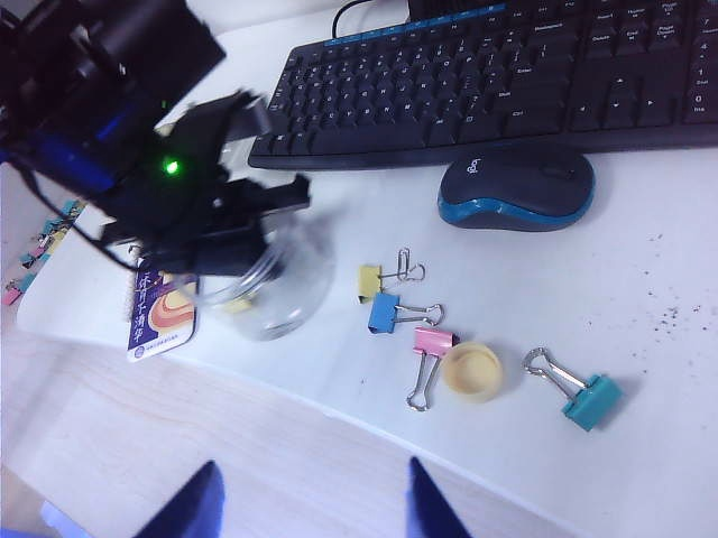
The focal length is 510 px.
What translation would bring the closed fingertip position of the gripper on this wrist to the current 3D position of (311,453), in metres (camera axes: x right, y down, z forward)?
(-0.032, 0.102, 0.287)

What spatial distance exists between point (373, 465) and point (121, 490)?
244 mm

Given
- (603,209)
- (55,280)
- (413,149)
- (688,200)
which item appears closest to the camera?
(688,200)

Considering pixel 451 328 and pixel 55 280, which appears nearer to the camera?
pixel 451 328

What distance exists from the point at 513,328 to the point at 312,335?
0.142 m

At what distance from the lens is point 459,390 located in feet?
0.927

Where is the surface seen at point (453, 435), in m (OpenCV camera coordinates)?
(0.048, 0.092, 0.280)

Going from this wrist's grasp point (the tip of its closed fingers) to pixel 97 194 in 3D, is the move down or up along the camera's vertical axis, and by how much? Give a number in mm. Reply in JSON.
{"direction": "up", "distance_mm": 76}

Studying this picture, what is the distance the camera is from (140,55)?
9.45 inches

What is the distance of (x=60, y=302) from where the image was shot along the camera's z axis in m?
0.544

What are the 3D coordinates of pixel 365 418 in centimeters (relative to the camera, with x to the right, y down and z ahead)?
(0.0, 9.2, 31.0)

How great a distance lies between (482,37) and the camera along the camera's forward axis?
0.399 meters

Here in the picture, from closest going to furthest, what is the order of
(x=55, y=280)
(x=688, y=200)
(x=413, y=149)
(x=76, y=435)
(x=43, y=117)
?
(x=43, y=117)
(x=688, y=200)
(x=413, y=149)
(x=76, y=435)
(x=55, y=280)

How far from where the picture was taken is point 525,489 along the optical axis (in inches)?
9.84

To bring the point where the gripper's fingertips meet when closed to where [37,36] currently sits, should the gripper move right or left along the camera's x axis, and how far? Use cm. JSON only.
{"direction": "left", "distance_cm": 13.5}

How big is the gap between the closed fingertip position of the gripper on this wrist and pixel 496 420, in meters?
0.200

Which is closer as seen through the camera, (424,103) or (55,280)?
(424,103)

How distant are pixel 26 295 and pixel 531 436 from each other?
575mm

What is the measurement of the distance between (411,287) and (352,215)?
9.4 centimetres

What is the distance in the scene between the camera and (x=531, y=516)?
294 millimetres

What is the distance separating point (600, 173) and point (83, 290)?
1.626 ft

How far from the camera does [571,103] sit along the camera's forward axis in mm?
335

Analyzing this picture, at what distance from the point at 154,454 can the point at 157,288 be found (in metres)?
0.147

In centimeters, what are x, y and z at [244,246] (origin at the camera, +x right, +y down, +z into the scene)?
(-7.7, -1.4, 32.3)

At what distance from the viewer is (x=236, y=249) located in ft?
1.064

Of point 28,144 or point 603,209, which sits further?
point 603,209

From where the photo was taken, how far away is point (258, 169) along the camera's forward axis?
507 millimetres
